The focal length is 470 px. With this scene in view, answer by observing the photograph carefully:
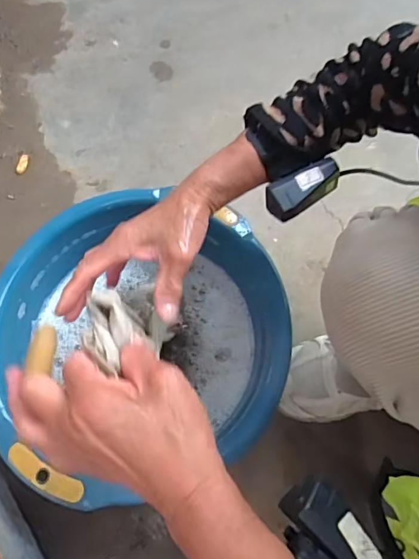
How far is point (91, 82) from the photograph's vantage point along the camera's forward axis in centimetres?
80.7

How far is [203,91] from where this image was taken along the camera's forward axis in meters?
0.809

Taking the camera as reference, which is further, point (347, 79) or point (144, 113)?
point (144, 113)

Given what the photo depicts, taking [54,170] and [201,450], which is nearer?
[201,450]

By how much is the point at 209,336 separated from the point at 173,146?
0.334m

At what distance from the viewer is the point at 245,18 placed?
87.4cm

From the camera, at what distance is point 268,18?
879 millimetres

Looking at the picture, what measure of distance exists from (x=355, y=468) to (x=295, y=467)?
76mm

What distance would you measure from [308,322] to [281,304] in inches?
4.90

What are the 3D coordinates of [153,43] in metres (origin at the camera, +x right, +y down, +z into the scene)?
(-0.109, -0.456, 0.851)

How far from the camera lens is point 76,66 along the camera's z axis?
823 mm

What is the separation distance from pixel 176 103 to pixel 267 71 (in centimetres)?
18.6

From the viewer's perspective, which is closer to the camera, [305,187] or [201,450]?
[201,450]

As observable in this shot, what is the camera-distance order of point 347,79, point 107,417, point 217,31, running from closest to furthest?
point 107,417, point 347,79, point 217,31

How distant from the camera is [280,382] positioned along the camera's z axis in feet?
1.723

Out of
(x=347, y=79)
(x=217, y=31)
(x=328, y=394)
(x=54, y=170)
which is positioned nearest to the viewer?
(x=347, y=79)

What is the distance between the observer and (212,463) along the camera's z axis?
0.269 metres

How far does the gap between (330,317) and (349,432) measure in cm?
39.6

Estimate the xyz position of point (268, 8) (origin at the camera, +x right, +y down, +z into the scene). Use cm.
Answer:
(11.9, -54.8, 88.9)

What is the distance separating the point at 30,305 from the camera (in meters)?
0.578

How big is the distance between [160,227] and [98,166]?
0.404 metres

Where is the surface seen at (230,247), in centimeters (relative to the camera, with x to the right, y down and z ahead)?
(2.6, -4.2, 58.1)

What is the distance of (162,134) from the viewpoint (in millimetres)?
765
